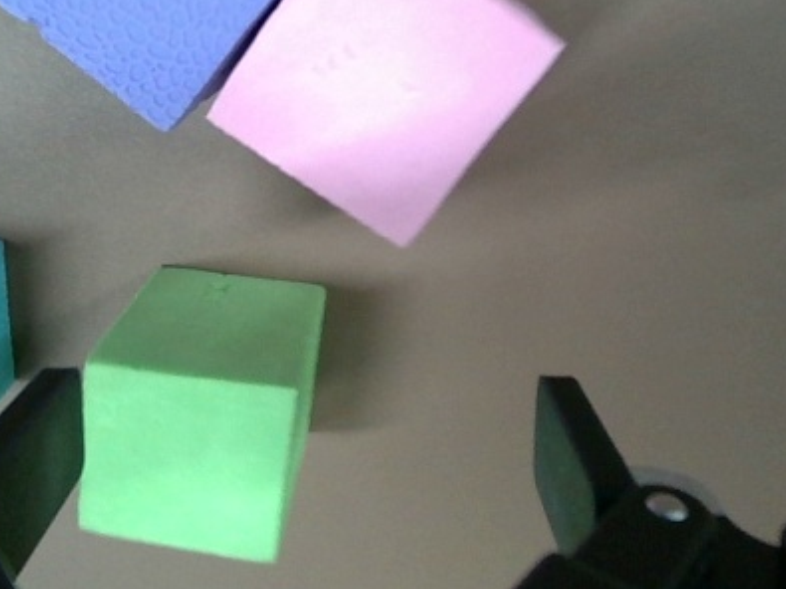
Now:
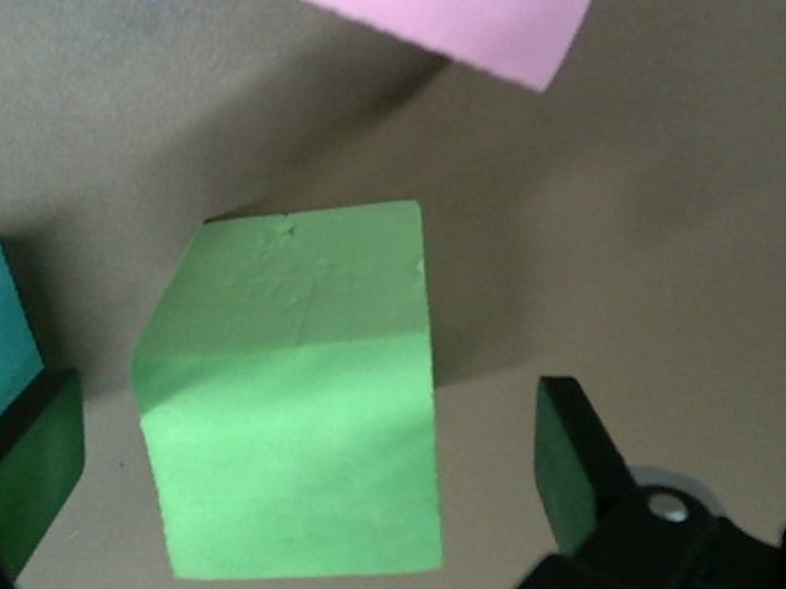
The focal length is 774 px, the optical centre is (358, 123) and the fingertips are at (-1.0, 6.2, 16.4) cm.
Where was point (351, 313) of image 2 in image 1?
[249, 363]
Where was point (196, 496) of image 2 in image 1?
[109, 470]
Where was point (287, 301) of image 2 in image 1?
[208, 343]
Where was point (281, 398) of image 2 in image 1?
[186, 413]
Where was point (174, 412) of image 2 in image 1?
[108, 406]
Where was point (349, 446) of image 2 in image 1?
[226, 458]
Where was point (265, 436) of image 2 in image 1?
[168, 437]
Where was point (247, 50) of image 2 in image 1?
[223, 150]
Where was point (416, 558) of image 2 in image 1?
[256, 550]
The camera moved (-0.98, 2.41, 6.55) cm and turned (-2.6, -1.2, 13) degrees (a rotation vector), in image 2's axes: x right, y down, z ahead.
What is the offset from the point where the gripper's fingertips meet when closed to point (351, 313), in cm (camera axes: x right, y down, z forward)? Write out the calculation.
In image 1: (249, 363)
Lens distortion: small
With the camera's turn undone = (249, 363) rotated by (2.6, 1.2, -13) degrees = (319, 341)
Shift in x = 319 - 351 = -32 px
Pixels from centre = 319 - 358 = -39 px
Depth = (focal length × move right - pixels from centre × move ahead) / shift = (774 × (-0.98) - (-39) × 6.55) / (-32) = (-758.52 - (-255.45)) / (-32) = -503.07 / (-32) = 15.7 cm
Right of the camera = (x - centre x) × depth / focal length = (351 - 358) × 15.7 / 774 = -0.1 cm
Down from the camera = (y - centre y) × depth / focal length = (313 - 123) × 15.7 / 774 = 3.9 cm
Offset = (right, down, depth) - fingertips = (-0.1, 3.9, 15.7) - (-1.0, 6.2, 16.4) = (0.9, -2.3, -0.7) cm
Would the fingertips close on that exact spot? no
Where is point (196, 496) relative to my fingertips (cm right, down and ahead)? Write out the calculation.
In image 1: (109, 470)
Lens distortion: small
With the camera's turn undone = (109, 470) rotated by (2.6, 1.2, -13) degrees = (210, 471)
Shift in y = 471 - 496 = -25 px
Pixels from centre = 471 - 123 = 348 px
Depth = (focal length × move down - pixels from centre × move ahead) / shift = (774 × 2.41 - 348 × 6.55) / (-25) = (1865.34 - 2279.4) / (-25) = -414.06 / (-25) = 16.6 cm
Right of the camera = (x - centre x) × depth / focal length = (196 - 358) × 16.6 / 774 = -3.5 cm
Down from the camera = (y - centre y) × depth / focal length = (496 - 123) × 16.6 / 774 = 8.0 cm
Offset = (right, down, depth) - fingertips = (-3.5, 8.0, 16.6) - (-1.0, 6.2, 16.4) = (-2.5, 1.8, 0.2) cm
Would the fingertips close on that exact spot? maybe
